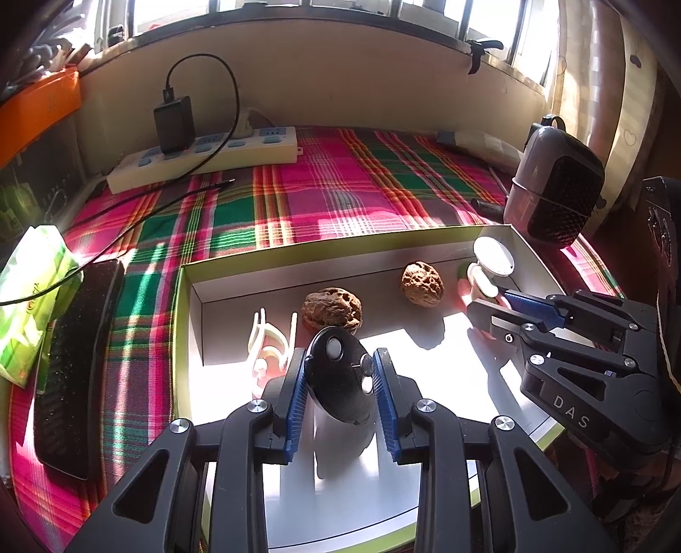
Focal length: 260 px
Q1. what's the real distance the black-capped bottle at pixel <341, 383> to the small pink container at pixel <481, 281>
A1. Estimated: 4.4 inches.

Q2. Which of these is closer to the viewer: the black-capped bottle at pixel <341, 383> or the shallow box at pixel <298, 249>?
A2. The nearer one is the black-capped bottle.

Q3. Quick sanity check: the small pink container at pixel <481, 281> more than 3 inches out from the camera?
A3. yep

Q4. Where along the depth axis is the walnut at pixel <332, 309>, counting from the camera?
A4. Roughly 5.0 inches from the viewpoint.

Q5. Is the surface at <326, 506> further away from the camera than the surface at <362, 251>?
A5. nope

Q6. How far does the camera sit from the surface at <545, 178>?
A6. I'd say 6.7 inches.

